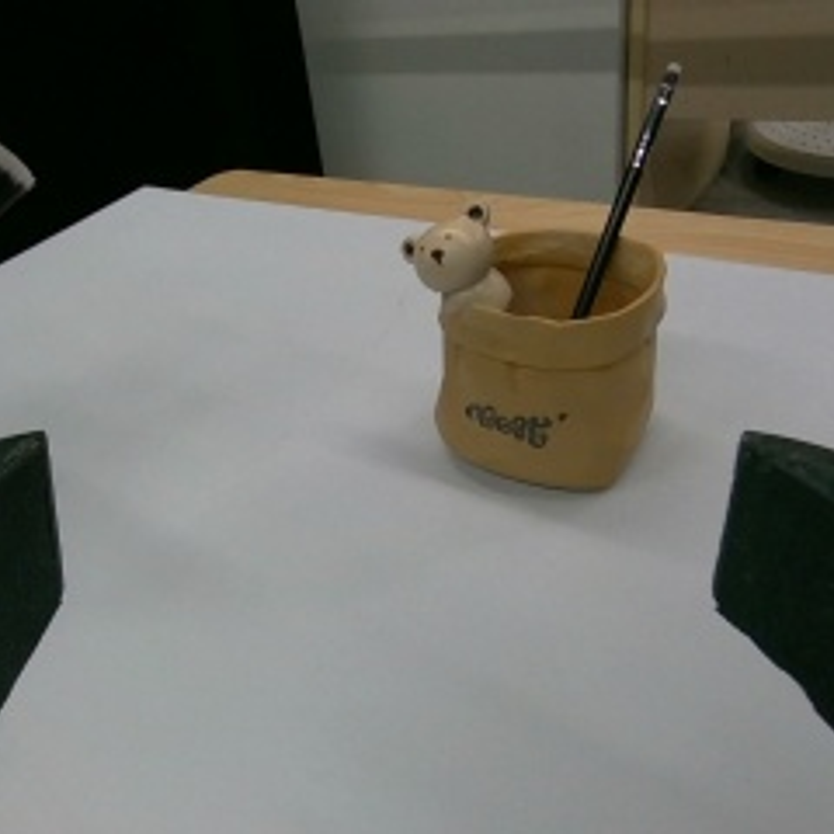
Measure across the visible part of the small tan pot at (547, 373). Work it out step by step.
Physical size ~ 9.7 cm
Opposite edges: (531, 480), (565, 232)
Size in pixels = sqrt((565 - 531)**2 + (480 - 232)**2) = 250 px
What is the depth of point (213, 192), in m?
0.70
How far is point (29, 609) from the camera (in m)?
0.09
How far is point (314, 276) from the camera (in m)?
0.48
